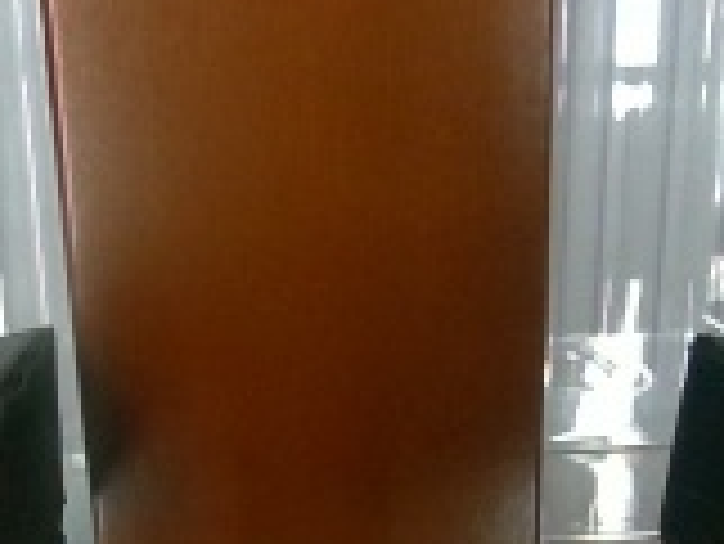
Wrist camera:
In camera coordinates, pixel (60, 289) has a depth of 158 millimetres.
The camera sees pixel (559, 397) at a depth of 172 millimetres.
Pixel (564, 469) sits 174 millimetres from the camera.
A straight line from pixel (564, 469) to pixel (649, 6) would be 78 millimetres long.
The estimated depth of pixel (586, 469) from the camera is 175 millimetres.
